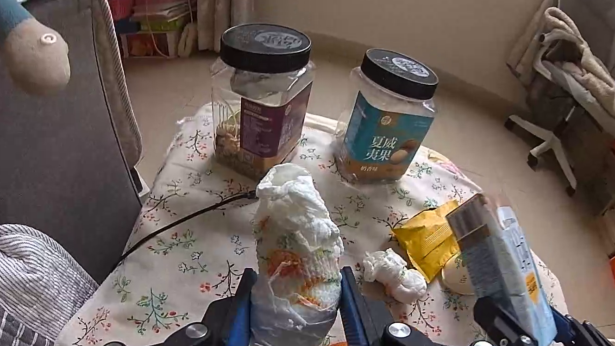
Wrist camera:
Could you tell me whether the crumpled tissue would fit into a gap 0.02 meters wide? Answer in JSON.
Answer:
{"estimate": false}
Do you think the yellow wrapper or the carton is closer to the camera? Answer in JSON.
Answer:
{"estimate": "carton"}
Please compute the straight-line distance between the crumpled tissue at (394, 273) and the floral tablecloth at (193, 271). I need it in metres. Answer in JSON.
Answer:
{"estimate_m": 0.197}
